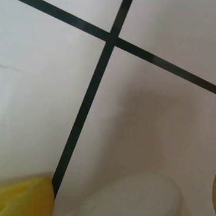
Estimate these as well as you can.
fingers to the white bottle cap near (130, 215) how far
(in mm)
23 millimeters.

